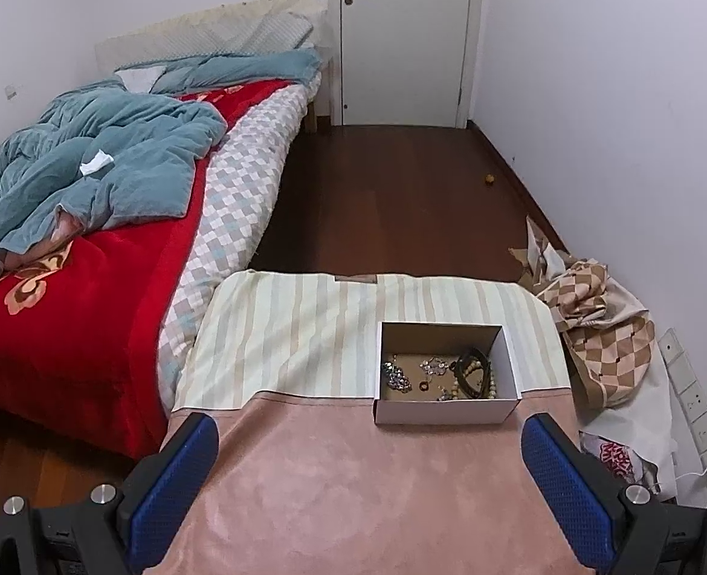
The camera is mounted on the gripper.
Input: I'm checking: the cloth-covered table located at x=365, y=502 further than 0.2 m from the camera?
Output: yep
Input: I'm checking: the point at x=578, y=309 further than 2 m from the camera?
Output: nope
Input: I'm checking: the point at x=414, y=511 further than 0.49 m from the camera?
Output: nope
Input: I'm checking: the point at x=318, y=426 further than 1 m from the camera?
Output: nope
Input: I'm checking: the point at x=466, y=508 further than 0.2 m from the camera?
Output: yep
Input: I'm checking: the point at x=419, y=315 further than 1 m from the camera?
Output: nope
